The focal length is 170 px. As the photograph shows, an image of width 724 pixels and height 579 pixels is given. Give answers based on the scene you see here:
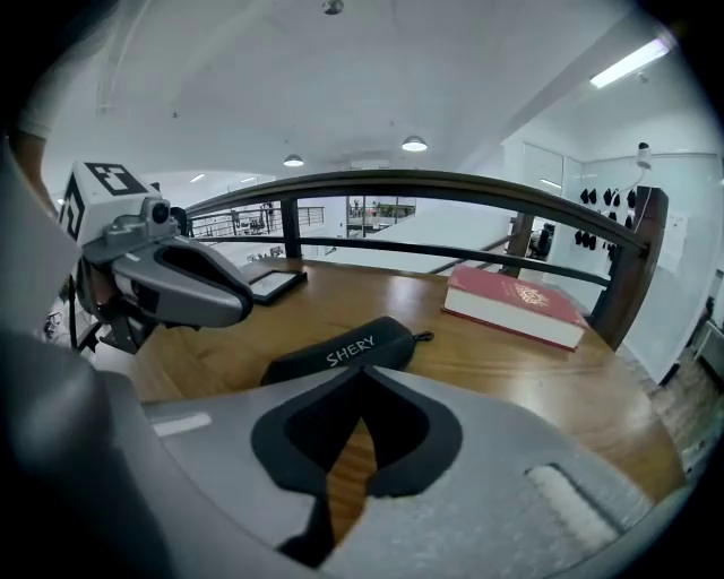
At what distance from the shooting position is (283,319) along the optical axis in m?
0.266

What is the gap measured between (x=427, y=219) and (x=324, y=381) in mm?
1996

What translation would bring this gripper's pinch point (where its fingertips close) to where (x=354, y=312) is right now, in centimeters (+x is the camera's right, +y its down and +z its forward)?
(-0.6, -0.4, 18.3)

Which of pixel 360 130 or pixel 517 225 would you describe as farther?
pixel 360 130

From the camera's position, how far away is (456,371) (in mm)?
176

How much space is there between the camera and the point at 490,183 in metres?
0.361

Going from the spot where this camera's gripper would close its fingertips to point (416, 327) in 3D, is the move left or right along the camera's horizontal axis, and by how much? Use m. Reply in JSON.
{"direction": "right", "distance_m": 0.092}

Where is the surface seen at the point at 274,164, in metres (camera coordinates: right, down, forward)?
(-2.383, -3.234, 3.770)

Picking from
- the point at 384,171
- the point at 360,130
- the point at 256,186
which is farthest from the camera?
the point at 360,130

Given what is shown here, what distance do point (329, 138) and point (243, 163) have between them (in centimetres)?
223.1

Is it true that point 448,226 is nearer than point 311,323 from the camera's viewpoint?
No

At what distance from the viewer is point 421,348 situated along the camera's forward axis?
0.214 meters

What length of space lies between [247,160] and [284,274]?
15.853ft

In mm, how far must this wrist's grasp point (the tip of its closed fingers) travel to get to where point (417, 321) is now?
188

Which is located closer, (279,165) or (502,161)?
(502,161)

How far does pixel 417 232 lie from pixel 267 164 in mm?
4464

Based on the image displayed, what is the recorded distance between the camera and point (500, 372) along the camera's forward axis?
0.164 m

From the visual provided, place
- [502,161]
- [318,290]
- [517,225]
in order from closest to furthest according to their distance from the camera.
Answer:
[318,290], [517,225], [502,161]

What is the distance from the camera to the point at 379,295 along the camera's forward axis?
0.345 m

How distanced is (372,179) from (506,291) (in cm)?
43.7

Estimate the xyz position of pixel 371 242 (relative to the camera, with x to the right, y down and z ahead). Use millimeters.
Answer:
(31, -138, 560)

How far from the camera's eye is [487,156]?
230.3cm

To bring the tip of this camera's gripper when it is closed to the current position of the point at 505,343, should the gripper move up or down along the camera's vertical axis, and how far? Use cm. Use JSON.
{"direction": "down", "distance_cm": 3.7}

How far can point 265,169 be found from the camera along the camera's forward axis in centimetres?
372.6

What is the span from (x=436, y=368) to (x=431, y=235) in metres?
1.858

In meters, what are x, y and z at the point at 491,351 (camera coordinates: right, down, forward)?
(0.182, 0.095, 0.198)

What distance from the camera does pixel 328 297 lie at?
0.334 metres
